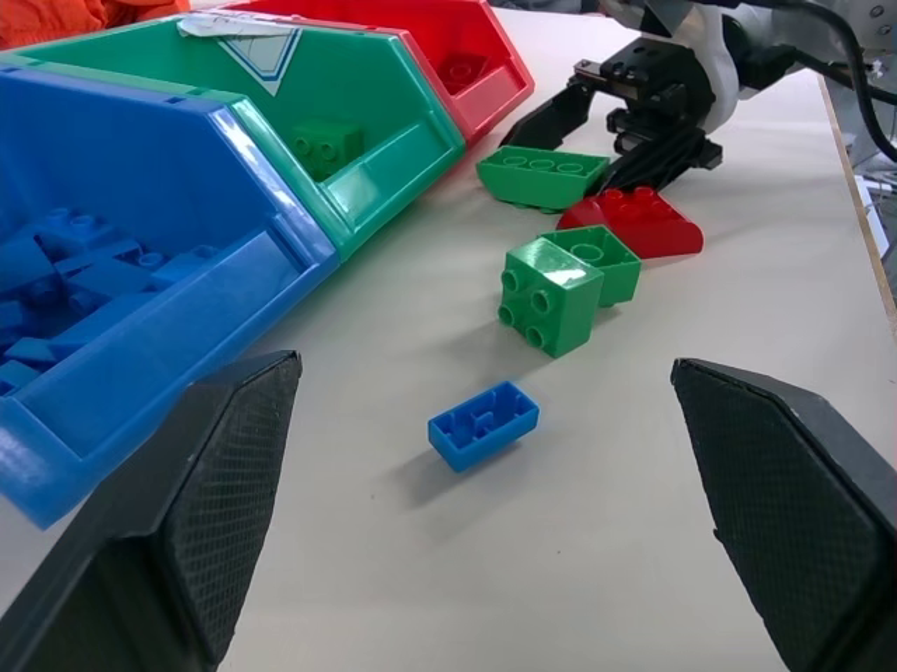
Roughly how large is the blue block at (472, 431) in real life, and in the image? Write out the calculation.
Actual size ≈ 3.3 cm
Opposite edges: (438, 450), (532, 400)
Size in the image = √((532 − 438)² + (450 − 400)²) = 106 px
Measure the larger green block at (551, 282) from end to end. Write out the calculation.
Actual size ≈ 3.8 cm
Opposite edges: (535, 345), (560, 248)
Size in the image = √((560 − 535)² + (345 − 248)²) = 100 px
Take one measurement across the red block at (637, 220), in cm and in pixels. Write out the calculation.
Actual size ≈ 5.9 cm
Opposite edges: (582, 201), (703, 243)
Size in the image = √((703 − 582)² + (243 − 201)²) = 128 px
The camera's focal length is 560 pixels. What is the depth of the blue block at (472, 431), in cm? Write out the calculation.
Distance from the camera = focal length × actual size ÷ size in the image = 560 × 3.3 ÷ 106 = 17.4 cm
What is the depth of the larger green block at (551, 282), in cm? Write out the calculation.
Distance from the camera = focal length × actual size ÷ size in the image = 560 × 3.8 ÷ 100 = 21.3 cm
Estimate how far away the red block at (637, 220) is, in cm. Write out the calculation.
Distance from the camera = focal length × actual size ÷ size in the image = 560 × 5.9 ÷ 128 = 25.8 cm
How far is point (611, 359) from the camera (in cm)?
20.8
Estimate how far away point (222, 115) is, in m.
0.182
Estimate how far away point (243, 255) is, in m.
0.175
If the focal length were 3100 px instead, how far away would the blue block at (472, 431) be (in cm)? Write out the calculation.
Distance from the camera = focal length × actual size ÷ size in the image = 3100 × 3.3 ÷ 106 = 96.5 cm
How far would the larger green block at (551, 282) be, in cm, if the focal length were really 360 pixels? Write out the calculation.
Distance from the camera = focal length × actual size ÷ size in the image = 360 × 3.8 ÷ 100 = 13.7 cm
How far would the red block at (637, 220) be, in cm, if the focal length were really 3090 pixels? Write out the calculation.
Distance from the camera = focal length × actual size ÷ size in the image = 3090 × 5.9 ÷ 128 = 142.4 cm
